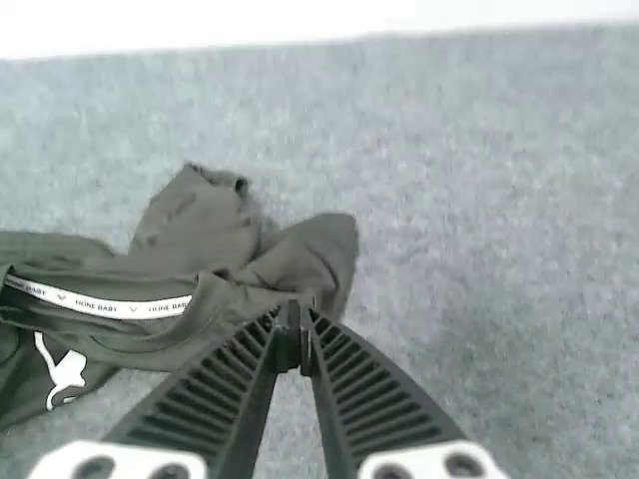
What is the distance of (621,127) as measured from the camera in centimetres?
37.9

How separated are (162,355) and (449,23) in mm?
402

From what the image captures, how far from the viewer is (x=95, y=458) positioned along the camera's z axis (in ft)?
0.231

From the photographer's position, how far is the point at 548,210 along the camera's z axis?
338 millimetres

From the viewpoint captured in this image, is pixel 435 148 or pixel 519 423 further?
pixel 435 148

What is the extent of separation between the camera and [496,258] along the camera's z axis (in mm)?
319

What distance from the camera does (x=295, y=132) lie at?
1.277 ft

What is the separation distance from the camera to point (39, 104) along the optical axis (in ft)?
1.374

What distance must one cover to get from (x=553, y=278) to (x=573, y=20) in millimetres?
296

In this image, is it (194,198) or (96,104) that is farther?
(96,104)

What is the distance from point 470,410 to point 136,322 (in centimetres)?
21.3

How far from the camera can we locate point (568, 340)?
288mm

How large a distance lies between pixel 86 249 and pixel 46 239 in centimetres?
3.4

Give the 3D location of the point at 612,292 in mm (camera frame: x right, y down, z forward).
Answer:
(190, 36, 303)

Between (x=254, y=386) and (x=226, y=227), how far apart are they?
0.236m

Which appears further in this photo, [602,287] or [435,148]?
[435,148]

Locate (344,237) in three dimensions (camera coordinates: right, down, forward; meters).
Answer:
(0.011, -0.002, 0.332)

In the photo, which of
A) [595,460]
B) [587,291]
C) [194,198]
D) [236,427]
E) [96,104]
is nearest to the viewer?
[236,427]

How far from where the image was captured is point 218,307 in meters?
0.277

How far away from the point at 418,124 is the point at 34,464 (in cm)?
36.3

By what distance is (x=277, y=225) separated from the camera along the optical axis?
0.340m

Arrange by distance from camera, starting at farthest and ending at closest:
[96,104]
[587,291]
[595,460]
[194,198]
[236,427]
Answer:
[96,104] → [194,198] → [587,291] → [595,460] → [236,427]

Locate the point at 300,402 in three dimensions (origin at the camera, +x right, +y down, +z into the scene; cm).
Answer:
(-1.8, 9.9, 27.4)
